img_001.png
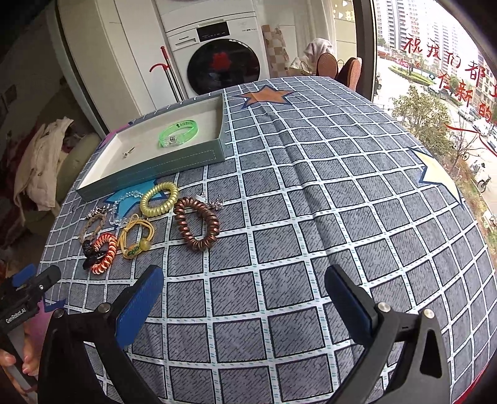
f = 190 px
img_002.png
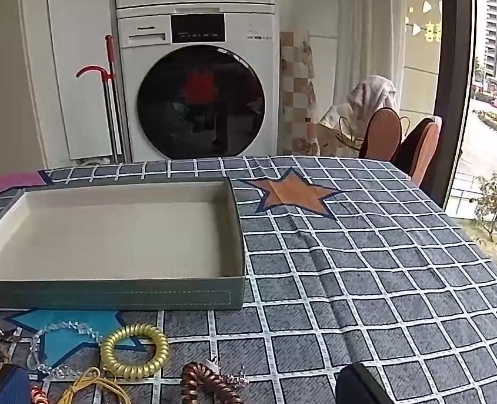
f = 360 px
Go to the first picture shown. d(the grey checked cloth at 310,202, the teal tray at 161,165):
0.197m
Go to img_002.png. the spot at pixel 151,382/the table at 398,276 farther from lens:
the table at 398,276
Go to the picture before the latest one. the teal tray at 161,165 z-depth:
0.241m
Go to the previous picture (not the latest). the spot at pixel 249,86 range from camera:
0.447m
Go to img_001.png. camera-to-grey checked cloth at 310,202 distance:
0.185m
